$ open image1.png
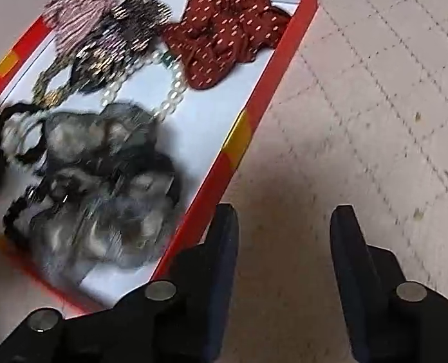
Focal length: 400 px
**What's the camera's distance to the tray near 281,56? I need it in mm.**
241mm.

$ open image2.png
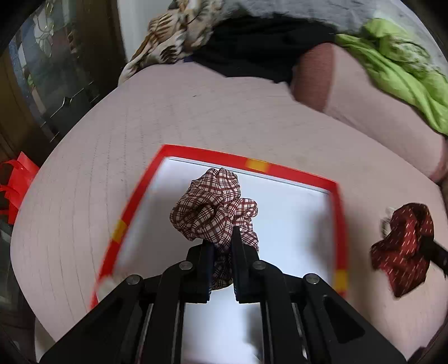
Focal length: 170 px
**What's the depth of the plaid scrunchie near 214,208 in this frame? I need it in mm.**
106mm.

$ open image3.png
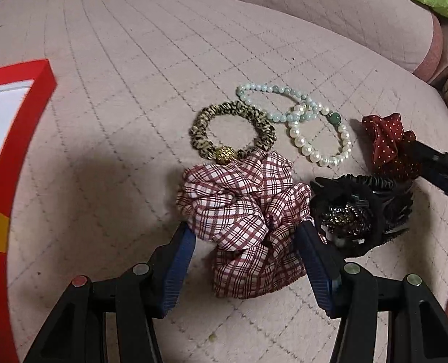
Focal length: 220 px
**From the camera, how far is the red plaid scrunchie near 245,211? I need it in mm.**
107mm.

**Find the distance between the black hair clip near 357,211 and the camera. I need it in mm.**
122mm.

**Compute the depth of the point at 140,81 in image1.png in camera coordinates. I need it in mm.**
288mm.

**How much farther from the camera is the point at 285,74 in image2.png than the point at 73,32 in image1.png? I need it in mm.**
102mm.

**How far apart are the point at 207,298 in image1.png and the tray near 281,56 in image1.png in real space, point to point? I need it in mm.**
194mm.

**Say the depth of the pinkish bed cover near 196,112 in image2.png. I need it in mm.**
320mm.

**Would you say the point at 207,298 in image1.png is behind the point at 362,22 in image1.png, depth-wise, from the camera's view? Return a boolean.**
False

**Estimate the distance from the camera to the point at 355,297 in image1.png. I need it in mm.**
84mm.

